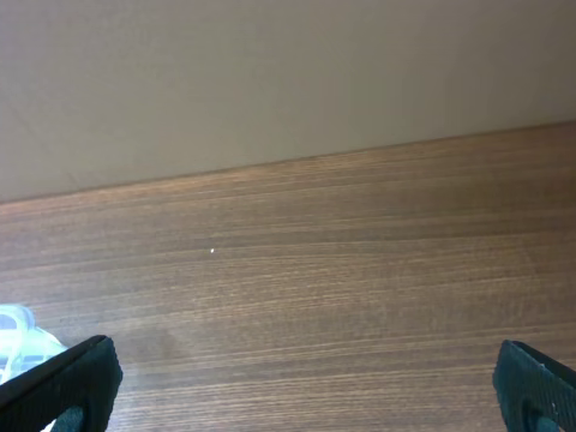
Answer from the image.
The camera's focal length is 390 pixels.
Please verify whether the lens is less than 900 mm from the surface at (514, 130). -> Yep
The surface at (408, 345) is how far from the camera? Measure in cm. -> 32.5 cm
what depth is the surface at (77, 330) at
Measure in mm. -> 368 mm
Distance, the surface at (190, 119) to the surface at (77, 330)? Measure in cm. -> 22.7 cm
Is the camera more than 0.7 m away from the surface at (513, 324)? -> Nope
